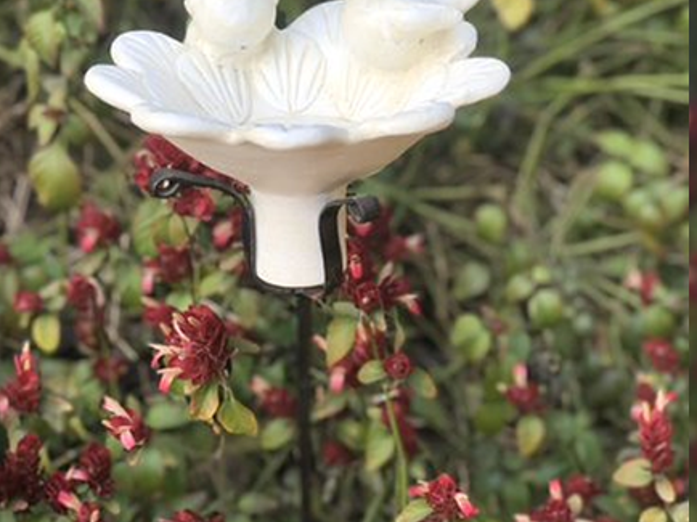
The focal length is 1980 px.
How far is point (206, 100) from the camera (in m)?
0.818
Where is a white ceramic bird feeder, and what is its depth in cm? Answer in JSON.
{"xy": [304, 93], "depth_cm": 83.5}
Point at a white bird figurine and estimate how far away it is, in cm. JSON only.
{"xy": [402, 12], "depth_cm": 78.6}
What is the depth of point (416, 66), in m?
0.815
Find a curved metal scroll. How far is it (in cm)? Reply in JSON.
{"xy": [326, 222], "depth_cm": 79.0}
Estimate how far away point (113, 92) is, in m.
0.752
